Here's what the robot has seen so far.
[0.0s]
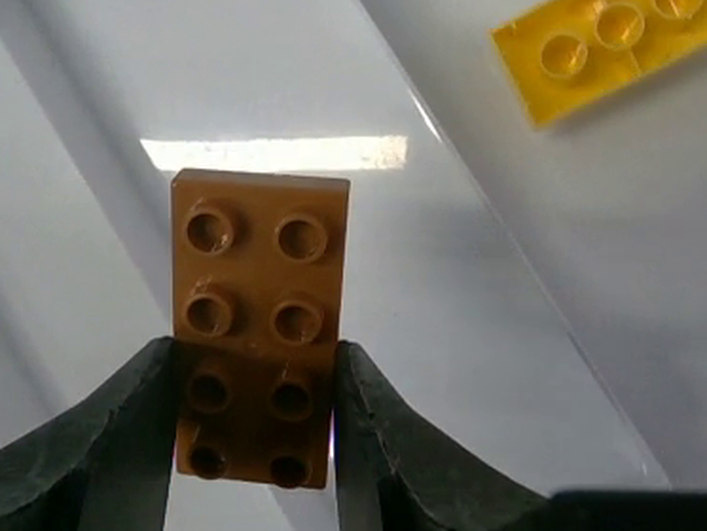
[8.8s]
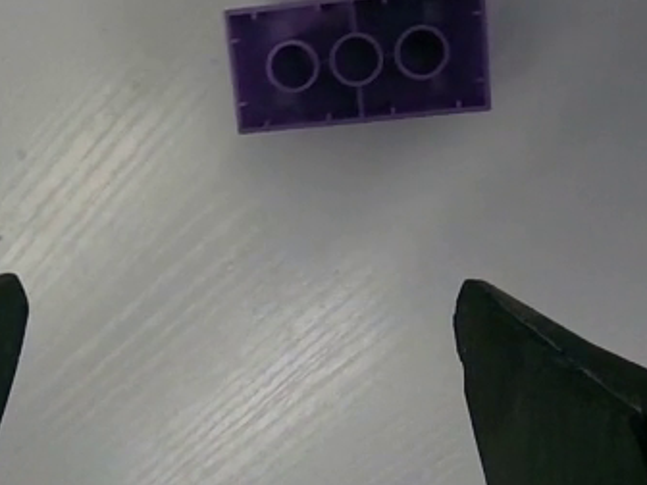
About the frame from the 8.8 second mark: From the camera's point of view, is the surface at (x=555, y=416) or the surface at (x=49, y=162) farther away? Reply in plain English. Looks like the surface at (x=49, y=162).
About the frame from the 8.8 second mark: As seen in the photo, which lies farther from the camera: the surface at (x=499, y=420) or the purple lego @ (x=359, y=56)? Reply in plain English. the purple lego @ (x=359, y=56)
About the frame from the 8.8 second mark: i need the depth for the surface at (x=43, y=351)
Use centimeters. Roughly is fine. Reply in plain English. Roughly 24 cm.
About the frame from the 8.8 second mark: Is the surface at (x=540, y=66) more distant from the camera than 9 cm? yes
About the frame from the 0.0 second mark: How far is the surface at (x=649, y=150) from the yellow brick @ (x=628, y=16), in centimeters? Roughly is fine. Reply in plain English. It comes to 4 cm.
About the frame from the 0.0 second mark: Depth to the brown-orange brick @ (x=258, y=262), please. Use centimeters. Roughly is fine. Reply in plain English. 13 cm or so.
